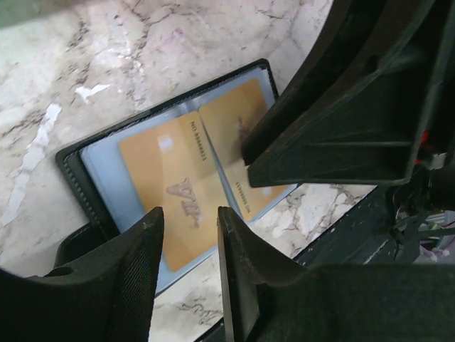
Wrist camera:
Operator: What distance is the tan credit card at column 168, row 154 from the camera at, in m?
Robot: 0.182 m
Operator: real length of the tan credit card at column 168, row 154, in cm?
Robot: 8.5 cm
